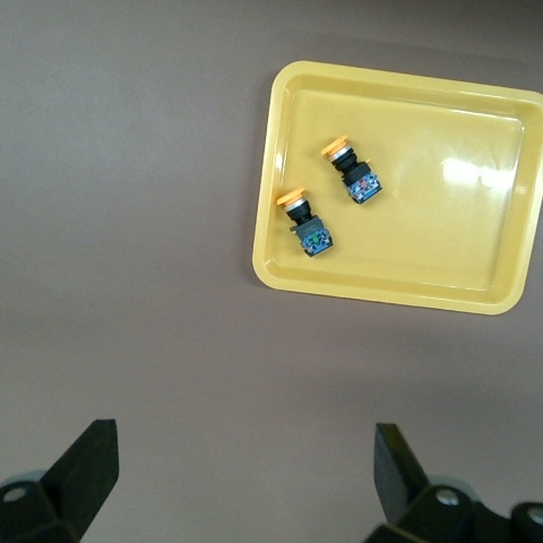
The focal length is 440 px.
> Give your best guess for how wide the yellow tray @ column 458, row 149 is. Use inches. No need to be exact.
About 13in.
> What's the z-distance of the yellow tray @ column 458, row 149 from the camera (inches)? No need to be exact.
About 21in.
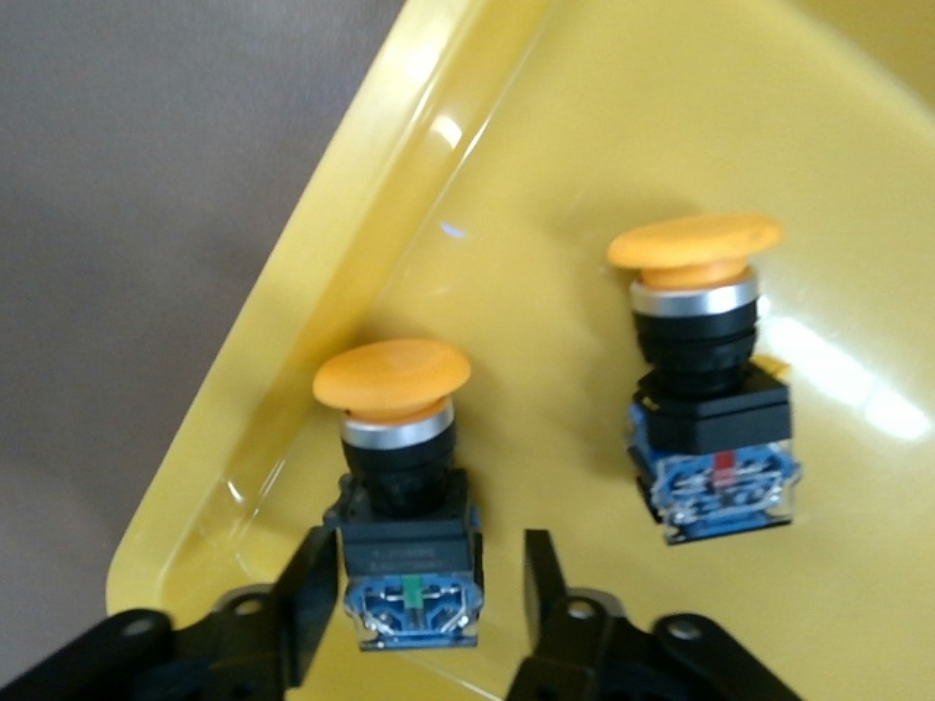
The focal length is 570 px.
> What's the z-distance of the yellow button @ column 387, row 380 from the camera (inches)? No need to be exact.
About 5in.
